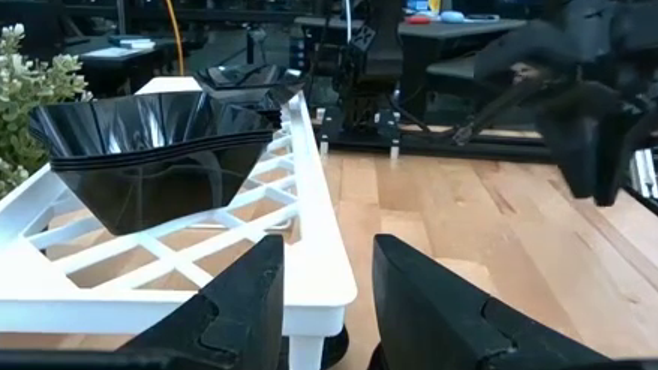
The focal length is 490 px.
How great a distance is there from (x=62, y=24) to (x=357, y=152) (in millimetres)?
1986

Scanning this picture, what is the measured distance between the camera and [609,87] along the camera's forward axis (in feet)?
1.165

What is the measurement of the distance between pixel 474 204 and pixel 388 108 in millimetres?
238

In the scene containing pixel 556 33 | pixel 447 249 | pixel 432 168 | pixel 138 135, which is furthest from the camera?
pixel 432 168

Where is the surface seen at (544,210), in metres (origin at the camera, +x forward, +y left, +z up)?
(0.606, -0.256, -0.030)

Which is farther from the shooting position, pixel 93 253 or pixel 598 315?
pixel 598 315

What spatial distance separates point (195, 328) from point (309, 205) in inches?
5.62

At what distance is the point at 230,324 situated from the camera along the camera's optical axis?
0.064 meters

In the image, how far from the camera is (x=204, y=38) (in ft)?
10.447

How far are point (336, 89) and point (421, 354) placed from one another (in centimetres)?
70.9

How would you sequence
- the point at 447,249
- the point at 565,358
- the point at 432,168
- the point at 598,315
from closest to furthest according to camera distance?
1. the point at 565,358
2. the point at 598,315
3. the point at 447,249
4. the point at 432,168

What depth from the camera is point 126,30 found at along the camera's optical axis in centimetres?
258.2

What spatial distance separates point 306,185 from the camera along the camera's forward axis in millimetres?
226

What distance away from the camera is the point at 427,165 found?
0.726 meters

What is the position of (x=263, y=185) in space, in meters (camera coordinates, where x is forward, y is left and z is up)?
(0.250, 0.035, 0.000)

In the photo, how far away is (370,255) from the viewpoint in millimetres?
471

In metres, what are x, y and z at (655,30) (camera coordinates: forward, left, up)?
(0.346, -0.222, 0.106)

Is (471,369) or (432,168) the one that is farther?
(432,168)

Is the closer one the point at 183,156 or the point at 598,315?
the point at 183,156

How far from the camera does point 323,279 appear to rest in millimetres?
152

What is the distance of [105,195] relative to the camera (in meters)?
0.167

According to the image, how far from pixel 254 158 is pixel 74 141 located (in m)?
0.083

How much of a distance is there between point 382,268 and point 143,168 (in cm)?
10.6
